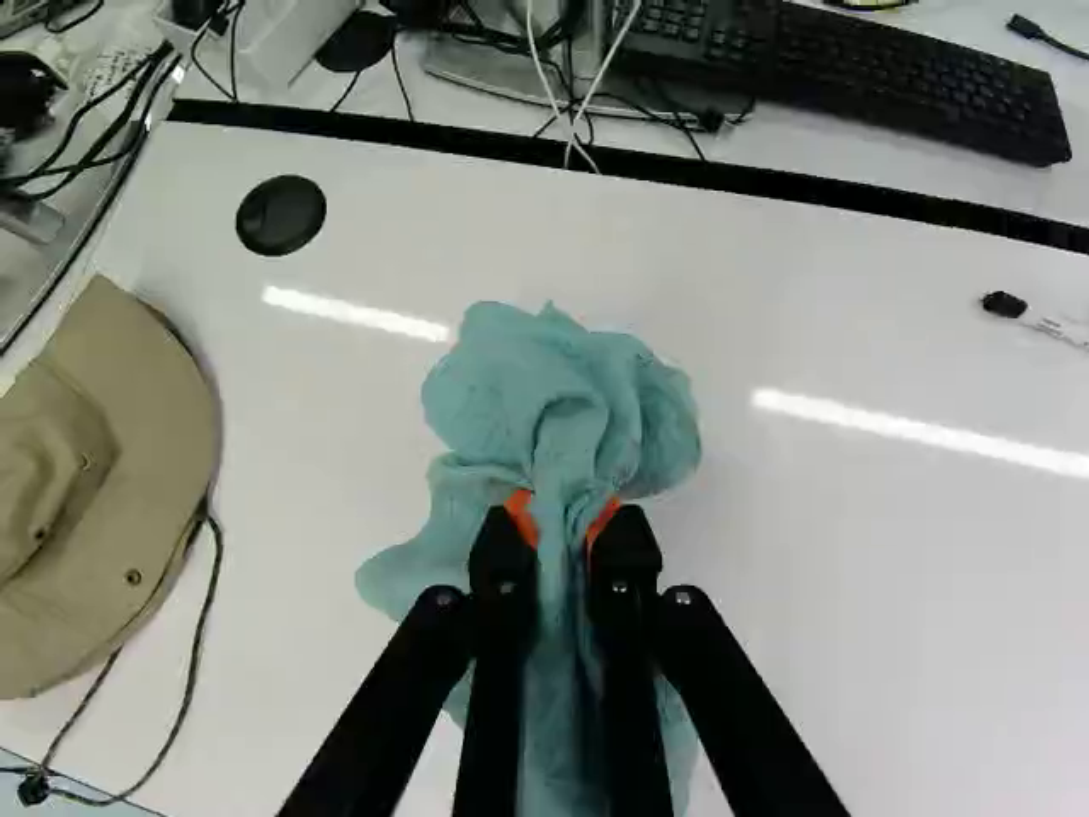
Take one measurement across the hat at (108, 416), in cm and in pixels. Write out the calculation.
Physical size ≈ 30.1 cm
Edges: (108, 281), (108, 654)
Apparent size = 654 - 281 = 373 px
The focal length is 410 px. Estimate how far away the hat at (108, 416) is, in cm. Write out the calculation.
Distance = focal length · physical size / apparent size = 410 · 30.1 / 373 = 33.1 cm
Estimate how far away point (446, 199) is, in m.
0.39
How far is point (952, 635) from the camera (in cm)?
29.3
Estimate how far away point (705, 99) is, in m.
0.38
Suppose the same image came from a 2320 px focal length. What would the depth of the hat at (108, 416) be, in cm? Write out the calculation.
Distance = focal length · physical size / apparent size = 2320 · 30.1 / 373 = 187.2 cm
